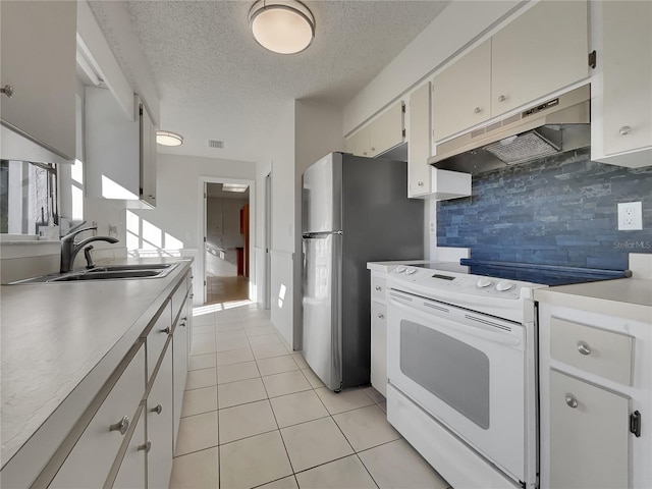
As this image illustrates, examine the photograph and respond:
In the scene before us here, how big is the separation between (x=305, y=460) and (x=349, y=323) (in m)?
0.86

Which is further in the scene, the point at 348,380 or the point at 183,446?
the point at 348,380

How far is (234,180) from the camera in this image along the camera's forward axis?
16.1ft

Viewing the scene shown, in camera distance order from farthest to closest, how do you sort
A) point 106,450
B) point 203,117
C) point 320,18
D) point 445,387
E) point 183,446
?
point 203,117 → point 320,18 → point 183,446 → point 445,387 → point 106,450

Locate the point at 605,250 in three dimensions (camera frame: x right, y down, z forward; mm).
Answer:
(1256, 25, 1269)

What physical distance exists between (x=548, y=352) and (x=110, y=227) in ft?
9.99

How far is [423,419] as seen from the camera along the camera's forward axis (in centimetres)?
137

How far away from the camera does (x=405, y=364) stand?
150cm

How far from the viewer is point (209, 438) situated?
5.17ft

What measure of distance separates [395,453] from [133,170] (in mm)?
2479

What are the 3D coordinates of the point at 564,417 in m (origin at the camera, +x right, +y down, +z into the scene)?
(0.75, 0.54, 0.88)

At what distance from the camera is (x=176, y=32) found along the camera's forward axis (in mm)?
1960

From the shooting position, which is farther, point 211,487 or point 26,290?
point 211,487

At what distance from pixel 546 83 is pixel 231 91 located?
254cm

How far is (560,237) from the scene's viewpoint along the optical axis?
56.5 inches

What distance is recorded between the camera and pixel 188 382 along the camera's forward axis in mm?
2180

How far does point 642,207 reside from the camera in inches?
45.3

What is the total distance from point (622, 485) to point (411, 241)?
1608 mm

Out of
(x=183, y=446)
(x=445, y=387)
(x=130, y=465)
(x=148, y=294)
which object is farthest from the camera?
(x=183, y=446)

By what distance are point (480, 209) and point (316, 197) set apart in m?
1.18

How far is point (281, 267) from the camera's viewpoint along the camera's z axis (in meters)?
3.24

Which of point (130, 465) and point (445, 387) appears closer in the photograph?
point (130, 465)

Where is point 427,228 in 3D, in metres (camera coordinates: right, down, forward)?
(0.82, -0.13, 2.28)
